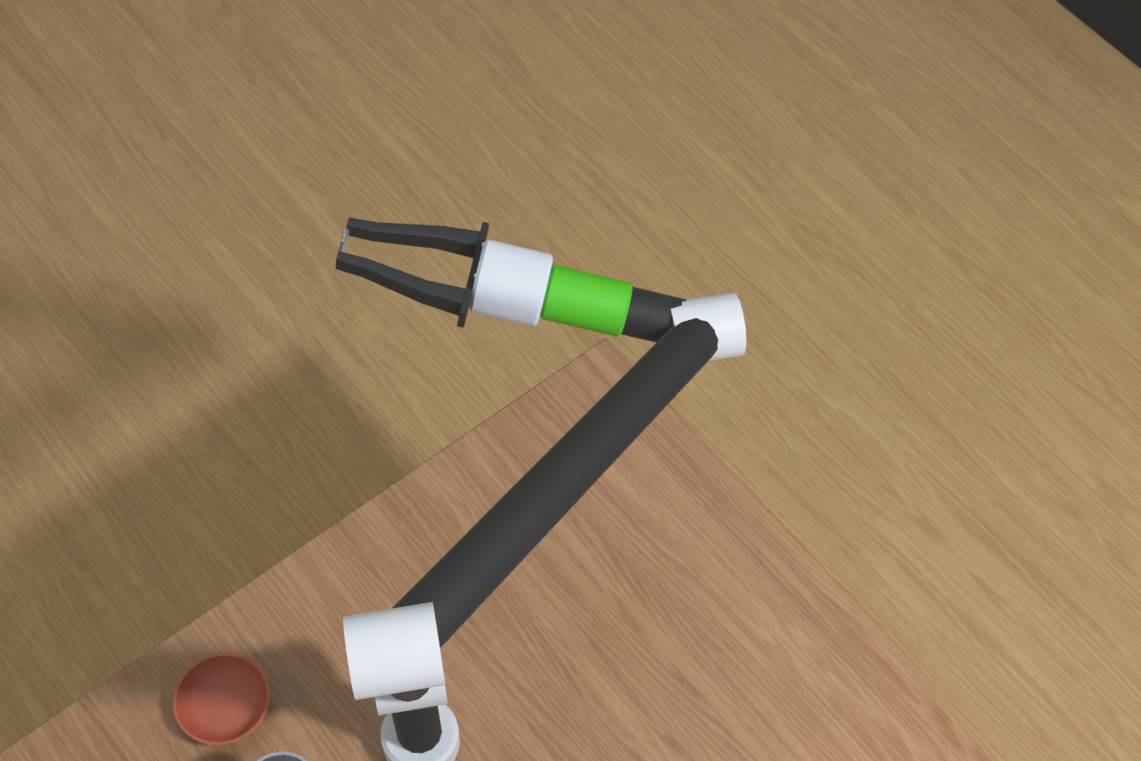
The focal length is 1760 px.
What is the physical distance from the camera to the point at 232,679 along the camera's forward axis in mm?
1702

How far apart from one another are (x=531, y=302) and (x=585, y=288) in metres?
0.048

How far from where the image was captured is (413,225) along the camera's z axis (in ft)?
5.013

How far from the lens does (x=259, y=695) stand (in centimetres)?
168.9

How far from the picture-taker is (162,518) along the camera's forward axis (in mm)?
2613

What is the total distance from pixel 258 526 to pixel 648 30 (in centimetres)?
113.8

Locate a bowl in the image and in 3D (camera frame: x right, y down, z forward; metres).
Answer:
(221, 699), at (-0.336, 0.307, 1.692)

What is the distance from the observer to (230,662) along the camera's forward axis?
1.701 metres

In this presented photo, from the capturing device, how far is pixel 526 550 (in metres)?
1.267

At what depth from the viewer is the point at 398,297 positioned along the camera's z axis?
110.76 inches

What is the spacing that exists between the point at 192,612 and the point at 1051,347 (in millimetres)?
1381

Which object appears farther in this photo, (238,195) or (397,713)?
(238,195)

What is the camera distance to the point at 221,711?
168.6cm

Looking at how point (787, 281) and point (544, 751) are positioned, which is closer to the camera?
point (544, 751)

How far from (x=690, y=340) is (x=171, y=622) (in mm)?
1307

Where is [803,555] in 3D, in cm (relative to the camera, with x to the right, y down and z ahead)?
(23.6, 17.7, 177.8)

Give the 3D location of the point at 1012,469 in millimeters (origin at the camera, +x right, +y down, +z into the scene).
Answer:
(670, 134, 2667)

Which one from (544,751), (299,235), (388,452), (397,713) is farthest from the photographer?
(299,235)
